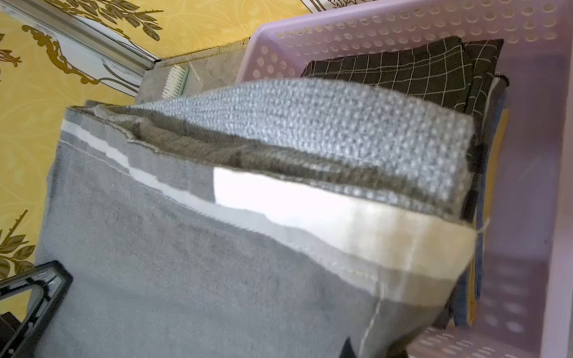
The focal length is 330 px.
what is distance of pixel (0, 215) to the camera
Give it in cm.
70.8 centimetres.
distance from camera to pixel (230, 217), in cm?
12.8 centimetres.
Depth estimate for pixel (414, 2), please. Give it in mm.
266 millimetres.
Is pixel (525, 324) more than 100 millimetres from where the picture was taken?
Yes.
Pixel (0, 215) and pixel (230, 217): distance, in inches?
29.0 inches.
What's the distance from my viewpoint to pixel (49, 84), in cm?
74.7 centimetres.
